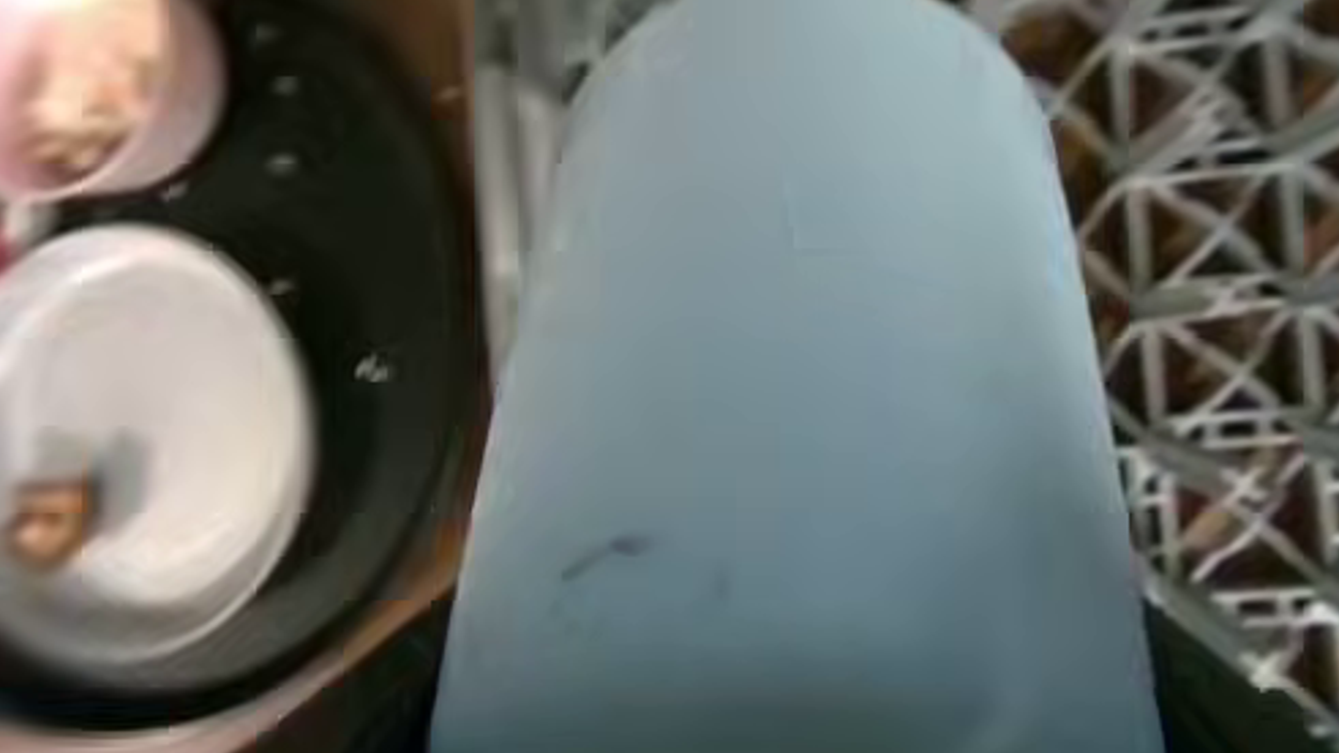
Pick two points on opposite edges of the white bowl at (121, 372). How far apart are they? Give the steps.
Physical size ~ 19.2 cm
Edges: (59, 238), (181, 646)
Apparent size = sqrt((181 - 59)**2 + (646 - 238)**2) = 426 px
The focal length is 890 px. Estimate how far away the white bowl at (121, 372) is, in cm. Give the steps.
Depth = focal length * physical size / apparent size = 890 * 19.2 / 426 = 40.1 cm
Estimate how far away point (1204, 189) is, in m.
0.339
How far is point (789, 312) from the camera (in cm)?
7.7
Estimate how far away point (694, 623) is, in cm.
6.2
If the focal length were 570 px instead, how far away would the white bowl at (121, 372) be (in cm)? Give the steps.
Depth = focal length * physical size / apparent size = 570 * 19.2 / 426 = 25.7 cm
